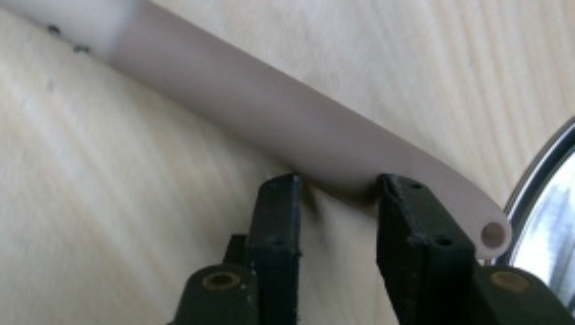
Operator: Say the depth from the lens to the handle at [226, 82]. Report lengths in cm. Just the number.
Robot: 8.5
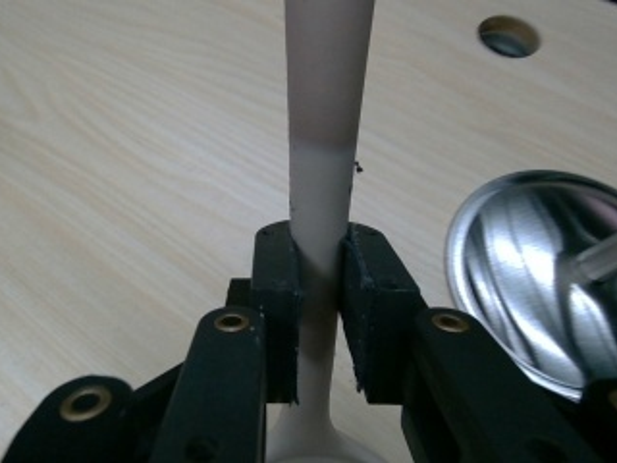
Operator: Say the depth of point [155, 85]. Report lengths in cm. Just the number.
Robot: 31.8
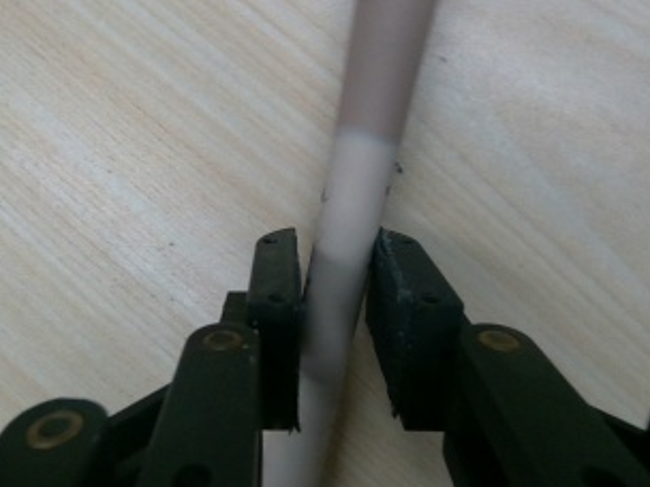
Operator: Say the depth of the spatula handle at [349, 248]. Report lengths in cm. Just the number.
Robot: 9.0
